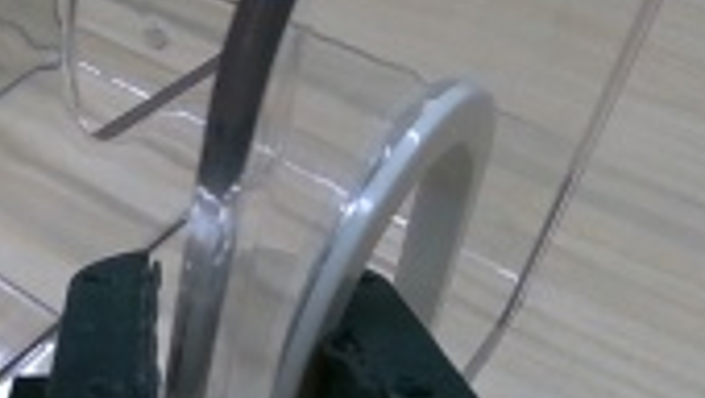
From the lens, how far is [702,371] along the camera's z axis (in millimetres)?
225

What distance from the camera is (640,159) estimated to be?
0.920ft

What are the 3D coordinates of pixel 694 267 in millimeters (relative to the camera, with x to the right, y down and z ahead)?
(83, 18, 250)

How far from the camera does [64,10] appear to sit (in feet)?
0.981

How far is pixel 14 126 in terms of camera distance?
0.823 ft

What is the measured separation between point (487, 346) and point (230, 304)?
15.7 centimetres

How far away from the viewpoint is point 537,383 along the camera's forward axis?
0.213 metres

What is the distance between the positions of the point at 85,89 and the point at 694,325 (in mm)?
175

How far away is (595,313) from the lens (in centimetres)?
23.3

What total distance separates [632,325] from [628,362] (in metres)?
0.012

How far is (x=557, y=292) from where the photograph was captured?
0.236m

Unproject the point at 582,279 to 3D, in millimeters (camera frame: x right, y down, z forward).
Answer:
(55, 21, 241)

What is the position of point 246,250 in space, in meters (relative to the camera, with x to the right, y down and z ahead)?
(-0.008, 0.004, 0.069)

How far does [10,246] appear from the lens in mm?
217

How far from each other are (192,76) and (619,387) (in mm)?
149

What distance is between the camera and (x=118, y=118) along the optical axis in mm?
260
